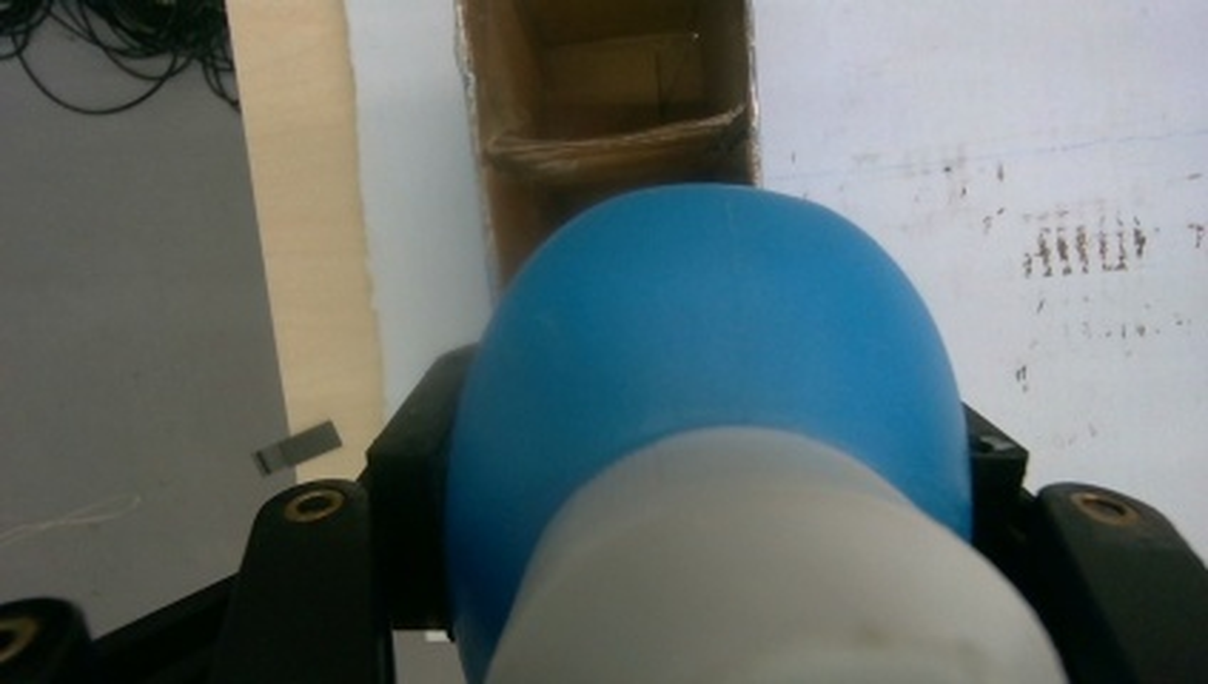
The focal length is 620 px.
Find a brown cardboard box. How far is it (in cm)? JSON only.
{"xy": [611, 84], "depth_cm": 38.2}
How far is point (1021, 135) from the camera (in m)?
0.374
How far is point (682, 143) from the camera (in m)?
0.252
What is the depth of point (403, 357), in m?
0.423
